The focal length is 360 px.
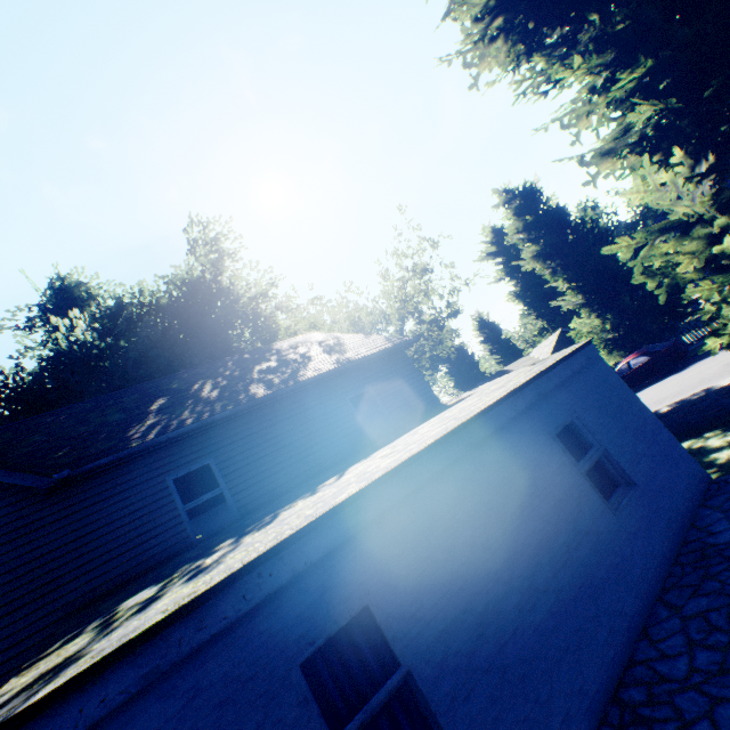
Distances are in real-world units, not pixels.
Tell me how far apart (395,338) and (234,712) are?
1145cm

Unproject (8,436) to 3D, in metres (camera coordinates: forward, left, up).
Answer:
(10.59, 10.34, -2.07)

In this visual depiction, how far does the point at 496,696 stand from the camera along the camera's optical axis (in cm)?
378

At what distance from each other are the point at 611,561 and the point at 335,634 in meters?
4.10

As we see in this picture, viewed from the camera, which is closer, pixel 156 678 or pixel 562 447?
pixel 156 678

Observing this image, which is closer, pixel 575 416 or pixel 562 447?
pixel 562 447

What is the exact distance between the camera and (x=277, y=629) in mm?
3404

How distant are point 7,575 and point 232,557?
5.59m

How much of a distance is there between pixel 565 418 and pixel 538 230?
21.9m

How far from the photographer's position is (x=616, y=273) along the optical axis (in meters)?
23.6

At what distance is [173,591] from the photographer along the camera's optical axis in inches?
152

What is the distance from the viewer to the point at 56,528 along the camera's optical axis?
23.0 ft

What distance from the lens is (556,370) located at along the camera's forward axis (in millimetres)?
7074

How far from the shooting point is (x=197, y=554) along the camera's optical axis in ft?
18.7

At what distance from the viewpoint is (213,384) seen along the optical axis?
39.0 feet

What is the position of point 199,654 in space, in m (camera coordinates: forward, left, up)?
(3.12, 1.42, -2.47)

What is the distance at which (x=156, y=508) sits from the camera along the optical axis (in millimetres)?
7781

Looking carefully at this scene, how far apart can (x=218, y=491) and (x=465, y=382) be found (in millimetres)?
46476

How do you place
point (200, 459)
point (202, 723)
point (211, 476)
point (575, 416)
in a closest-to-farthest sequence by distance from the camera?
point (202, 723), point (575, 416), point (200, 459), point (211, 476)

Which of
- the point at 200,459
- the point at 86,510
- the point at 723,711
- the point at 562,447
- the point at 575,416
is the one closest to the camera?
the point at 723,711

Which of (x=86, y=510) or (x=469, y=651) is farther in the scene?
(x=86, y=510)

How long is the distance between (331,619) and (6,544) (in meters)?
6.95

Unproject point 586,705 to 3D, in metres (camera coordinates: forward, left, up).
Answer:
(4.06, -2.47, -3.79)
